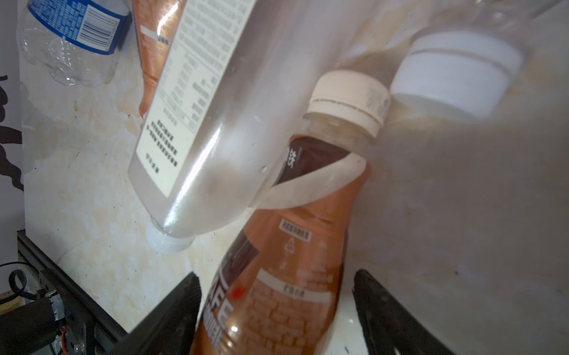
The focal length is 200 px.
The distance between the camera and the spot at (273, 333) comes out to 0.062 m.
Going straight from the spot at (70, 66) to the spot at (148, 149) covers 0.188 m.
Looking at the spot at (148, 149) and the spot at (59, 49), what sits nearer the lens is the spot at (148, 149).
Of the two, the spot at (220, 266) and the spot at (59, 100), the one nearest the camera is the spot at (220, 266).
